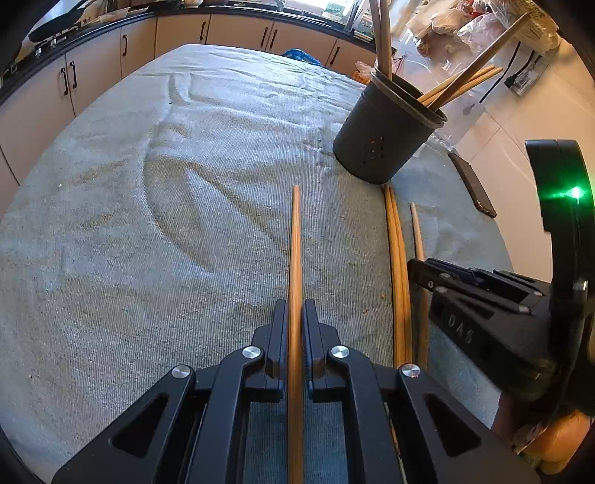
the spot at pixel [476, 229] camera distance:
272 millimetres.
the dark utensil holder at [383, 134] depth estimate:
170 millimetres.
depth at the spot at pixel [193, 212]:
141 millimetres.
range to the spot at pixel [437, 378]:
135 millimetres.
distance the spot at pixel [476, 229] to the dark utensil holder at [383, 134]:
238 millimetres.
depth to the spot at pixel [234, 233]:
144 millimetres.
